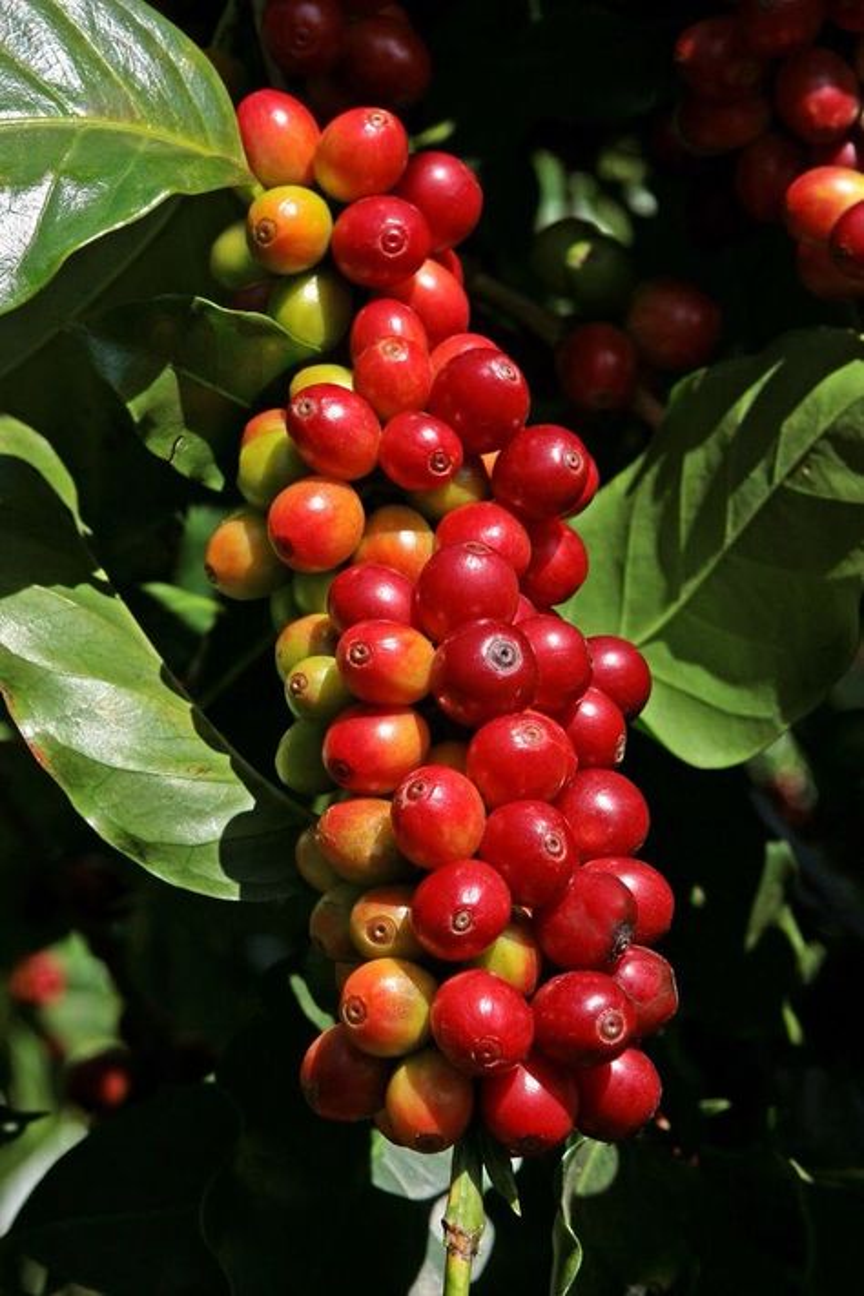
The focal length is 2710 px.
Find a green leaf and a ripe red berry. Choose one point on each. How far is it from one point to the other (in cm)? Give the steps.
Green leaf: pixel (190, 376), depth ~ 38.4 cm
Ripe red berry: pixel (531, 850), depth ~ 33.0 cm
Offset in the image plane ~ 7.8 cm
Depth offset = 38.4 - 33.0 = 5.4 cm
Straight-line distance = sqrt(offset in the image plane**2 + depth offset**2) = sqrt(7.8**2 + 5.4**2) = 9.5 cm
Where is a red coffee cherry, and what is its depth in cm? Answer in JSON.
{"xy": [520, 759], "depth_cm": 33.6}
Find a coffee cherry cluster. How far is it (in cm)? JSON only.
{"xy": [447, 697], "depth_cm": 34.3}
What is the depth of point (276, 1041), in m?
0.43
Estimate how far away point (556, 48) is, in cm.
45.5
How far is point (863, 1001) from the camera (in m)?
0.47
